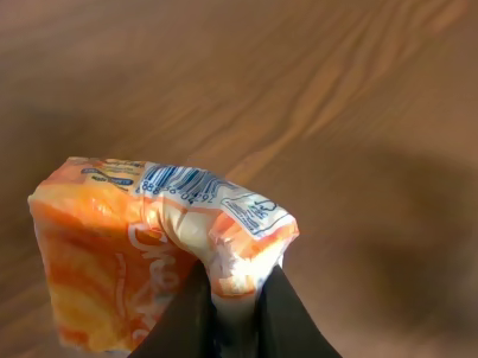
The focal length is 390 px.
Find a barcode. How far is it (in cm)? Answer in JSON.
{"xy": [192, 183], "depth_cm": 9.6}
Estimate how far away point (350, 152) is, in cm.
33.7
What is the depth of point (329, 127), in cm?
34.5
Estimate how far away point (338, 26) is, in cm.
41.0
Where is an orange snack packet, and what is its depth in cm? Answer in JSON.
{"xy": [132, 217], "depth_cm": 9.0}
